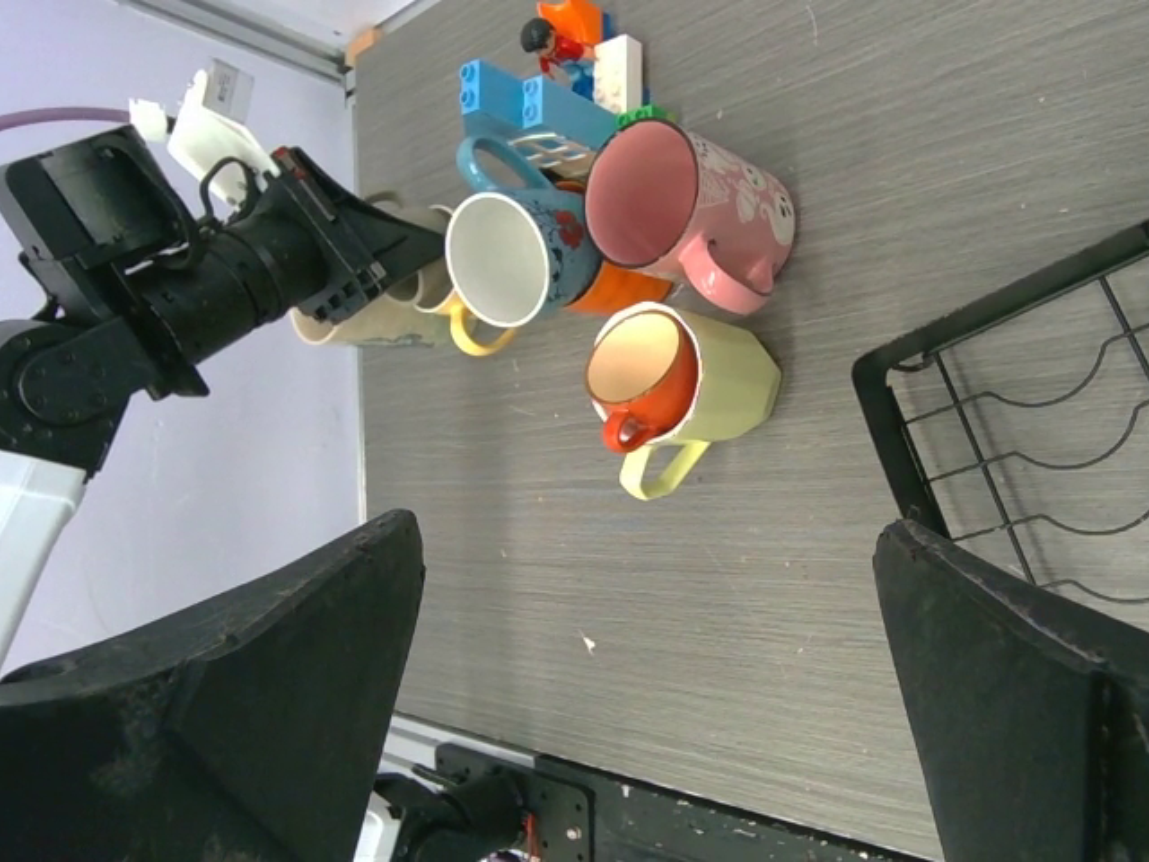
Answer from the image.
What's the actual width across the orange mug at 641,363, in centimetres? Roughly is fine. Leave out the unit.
6
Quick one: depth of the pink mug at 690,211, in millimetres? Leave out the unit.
423
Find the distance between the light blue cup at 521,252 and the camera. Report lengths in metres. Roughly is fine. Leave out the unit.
0.49
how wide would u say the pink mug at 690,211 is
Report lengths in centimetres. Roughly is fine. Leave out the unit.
8
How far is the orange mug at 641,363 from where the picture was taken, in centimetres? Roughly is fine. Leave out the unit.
44
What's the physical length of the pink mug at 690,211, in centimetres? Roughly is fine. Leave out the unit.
14
